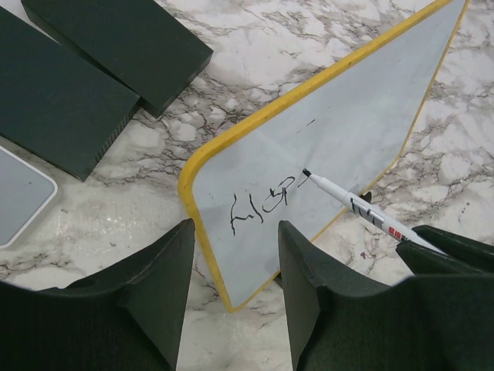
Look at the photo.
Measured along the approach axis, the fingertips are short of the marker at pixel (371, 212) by 31 millimeters.
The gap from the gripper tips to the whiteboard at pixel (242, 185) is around 34 millimeters.
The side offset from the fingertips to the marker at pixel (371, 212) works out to 85 millimeters to the right.
